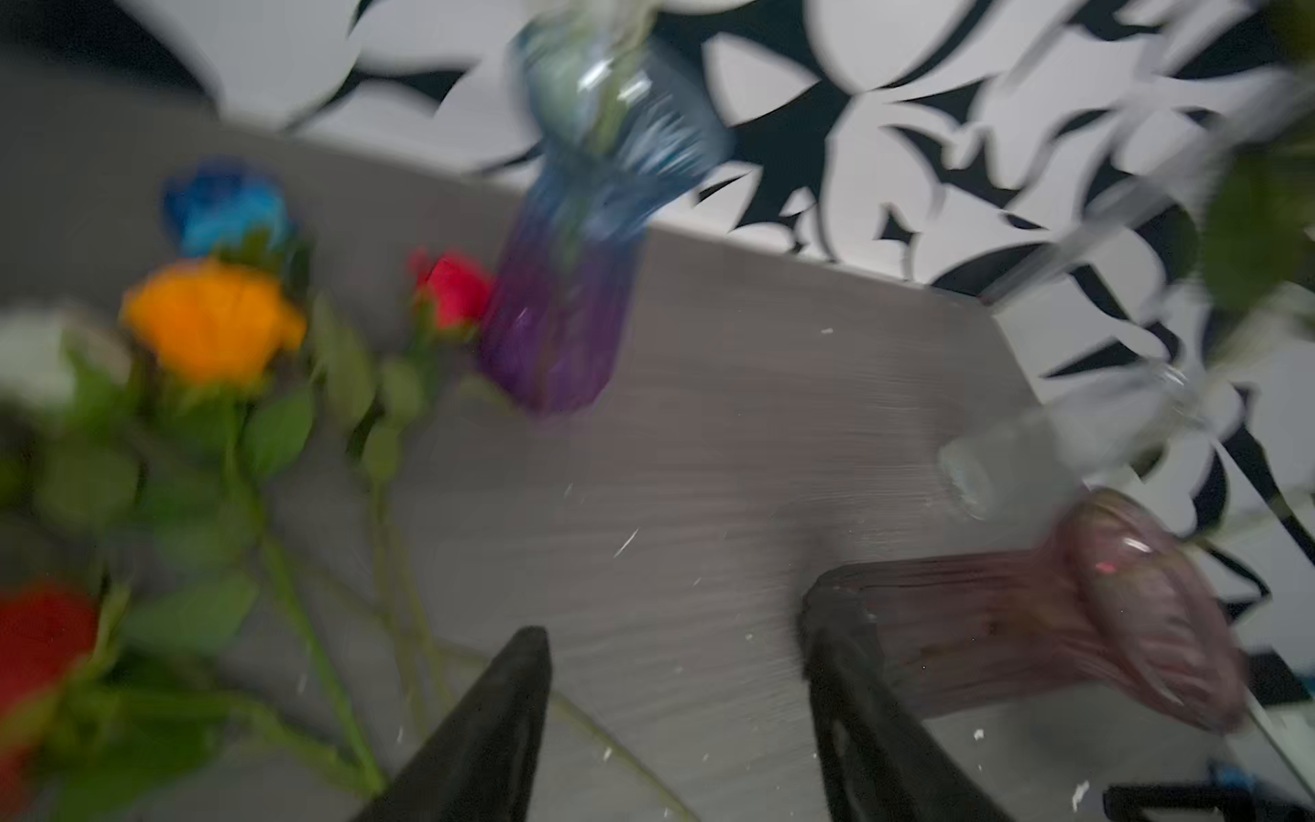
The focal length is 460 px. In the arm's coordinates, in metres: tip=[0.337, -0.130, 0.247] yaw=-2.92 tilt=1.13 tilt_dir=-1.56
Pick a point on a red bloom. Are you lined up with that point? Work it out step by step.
Red bloom: pixel (454, 286)
Where the gripper would land if lowered straight down: (512, 711)
Error right in the picture ~ -0.094 m
Error up in the picture ~ 0.243 m
Picture right, in the arm's axes = (cos(yaw), sin(yaw)) = (cos(-2.92), sin(-2.92)) = (-0.976, -0.220)
Picture up, in the arm's axes = (-sin(yaw), cos(yaw)) = (0.220, -0.976)
Move = error right * picture right + error up * picture up = -0.094 * (-0.976, -0.220) + 0.243 * (0.220, -0.976) = (0.145, -0.216) m
New position = tip + move = (0.337, -0.130) + (0.145, -0.216) = (0.482, -0.346) m
Distance to move = sqrt(0.145**2 + (-0.216)**2) = 0.260 m
Lined up (within 0.02 m)? 0.260 >= 0.02, so no
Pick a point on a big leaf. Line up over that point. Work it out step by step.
Big leaf: pixel (194, 618)
Where the gripper would land if lowered straight down: (512, 711)
Error right in the picture ~ -0.164 m
Error up in the picture ~ 0.035 m
Picture right, in the arm's axes = (cos(yaw), sin(yaw)) = (cos(-2.92), sin(-2.92)) = (-0.976, -0.220)
Picture up, in the arm's axes = (-sin(yaw), cos(yaw)) = (0.220, -0.976)
Move = error right * picture right + error up * picture up = -0.164 * (-0.976, -0.220) + 0.035 * (0.220, -0.976) = (0.168, 0.002) m
New position = tip + move = (0.337, -0.130) + (0.168, 0.002) = (0.505, -0.128) m
Distance to move = sqrt(0.168**2 + 0.002**2) = 0.168 m
Lined up before the move (within 0.02 m)? 0.168 >= 0.02, so no
